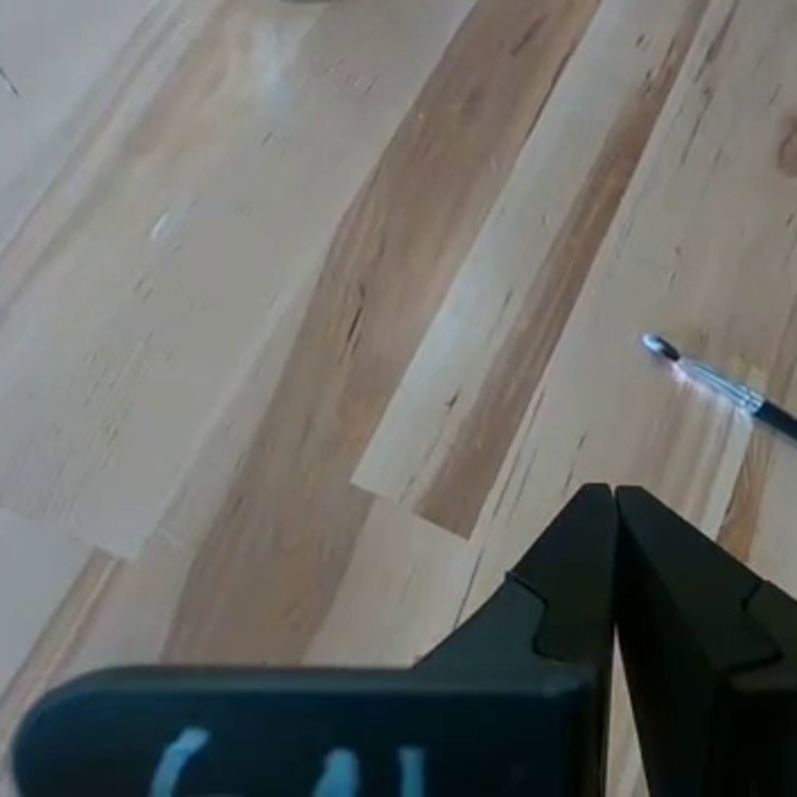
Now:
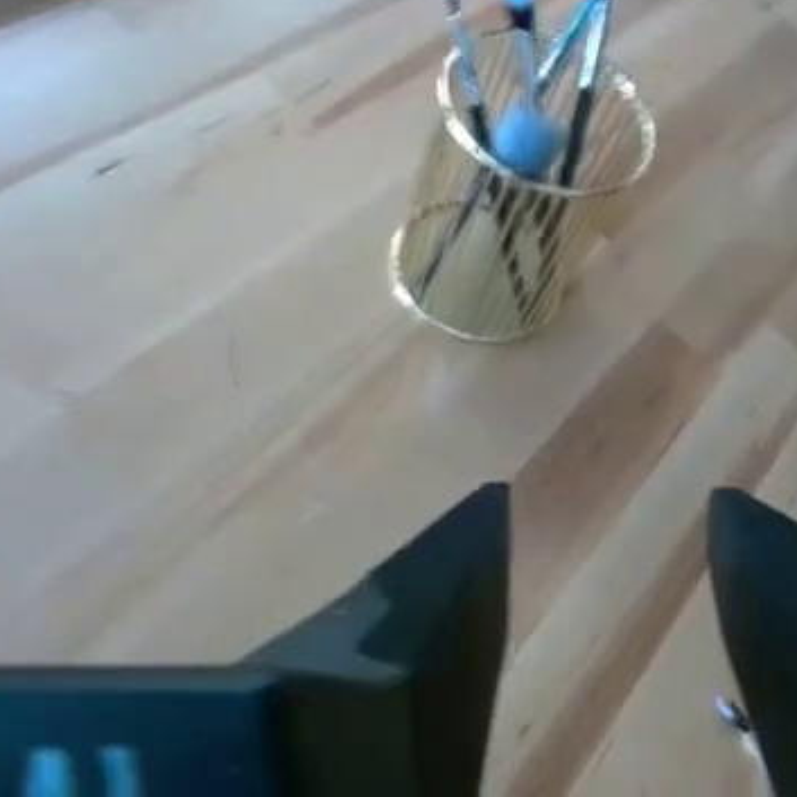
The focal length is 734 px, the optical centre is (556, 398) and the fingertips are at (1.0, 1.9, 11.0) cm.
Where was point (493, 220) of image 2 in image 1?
out of view
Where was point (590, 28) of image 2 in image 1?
out of view
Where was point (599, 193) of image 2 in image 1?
out of view
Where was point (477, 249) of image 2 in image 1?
out of view
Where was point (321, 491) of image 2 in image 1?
[167, 198]
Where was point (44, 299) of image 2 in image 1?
out of view
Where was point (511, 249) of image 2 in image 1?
out of view
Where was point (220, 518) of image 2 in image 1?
[53, 249]
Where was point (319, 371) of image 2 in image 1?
[120, 60]
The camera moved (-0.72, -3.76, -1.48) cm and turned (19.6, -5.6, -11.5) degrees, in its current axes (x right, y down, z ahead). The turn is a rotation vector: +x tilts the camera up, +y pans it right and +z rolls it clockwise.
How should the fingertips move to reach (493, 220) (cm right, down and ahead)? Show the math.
In image 1: out of view, so can't triangulate
Depth by eye ~ 26.7 cm
Right of the camera = (x - centre x) * depth / focal length = (493 - 556) * 26.7 / 734 = -2.3 cm
Down from the camera = (y - centre y) * depth / focal length = (220 - 398) * 26.7 / 734 = -6.5 cm
Offset = (right, down, depth) - fingertips = (-2.3, -6.5, 26.7) - (1.0, 1.9, 11.0) = (-3.3, -8.4, 15.7) cm
Would closing now pinch that exact spot? no
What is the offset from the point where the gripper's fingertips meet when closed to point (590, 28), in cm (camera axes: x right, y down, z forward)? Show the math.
In image 1: out of view, so can't triangulate
Depth by eye ~ 27.4 cm
Right of the camera = (x - centre x) * depth / focal length = (590 - 556) * 27.4 / 734 = 1.3 cm
Down from the camera = (y - centre y) * depth / focal length = (28 - 398) * 27.4 / 734 = -13.8 cm
Offset = (right, down, depth) - fingertips = (1.3, -13.8, 27.4) - (1.0, 1.9, 11.0) = (0.3, -15.7, 16.4) cm
Would closing now pinch that exact spot? no
